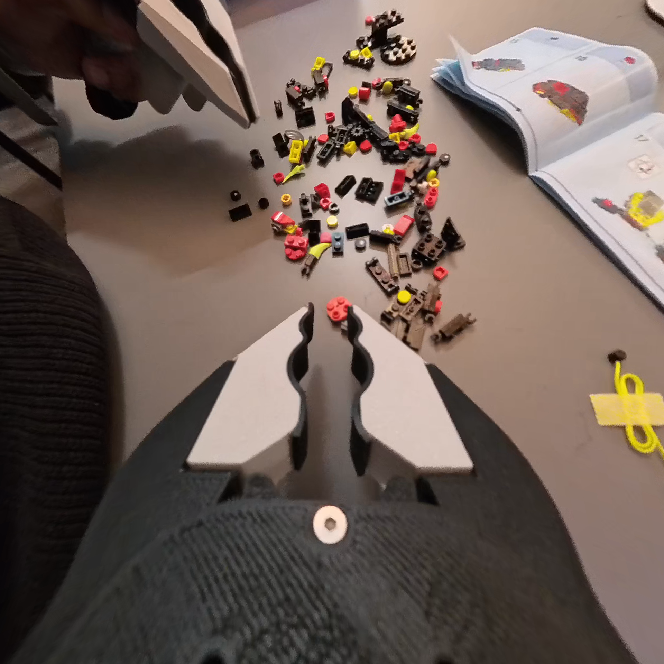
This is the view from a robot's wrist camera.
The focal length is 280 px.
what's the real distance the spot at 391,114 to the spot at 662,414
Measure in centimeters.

26.7 centimeters

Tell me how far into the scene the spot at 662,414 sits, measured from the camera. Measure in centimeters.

14.3 centimeters

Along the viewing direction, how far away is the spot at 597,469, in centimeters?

14.1 centimeters

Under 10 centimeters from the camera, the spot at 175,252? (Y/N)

N

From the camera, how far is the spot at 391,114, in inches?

9.0 inches

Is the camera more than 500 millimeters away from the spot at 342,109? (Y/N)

N

